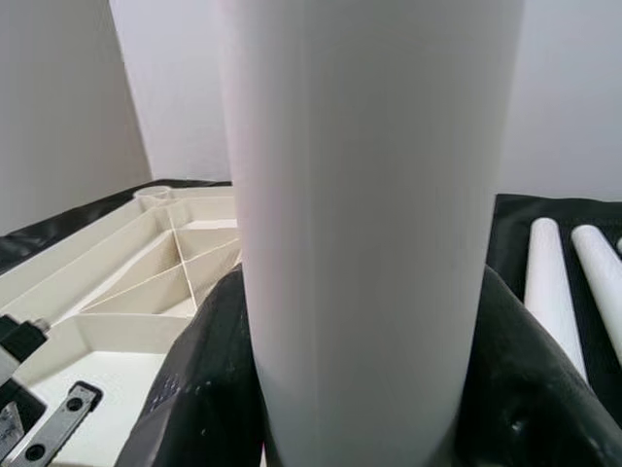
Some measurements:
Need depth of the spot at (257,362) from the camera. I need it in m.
0.060 m

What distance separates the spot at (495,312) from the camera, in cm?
6.3 cm

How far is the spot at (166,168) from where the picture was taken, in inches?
32.5 in

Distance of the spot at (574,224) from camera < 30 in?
yes

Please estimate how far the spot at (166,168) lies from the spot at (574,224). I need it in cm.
73.8 cm

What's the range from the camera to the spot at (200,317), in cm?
6.4 cm

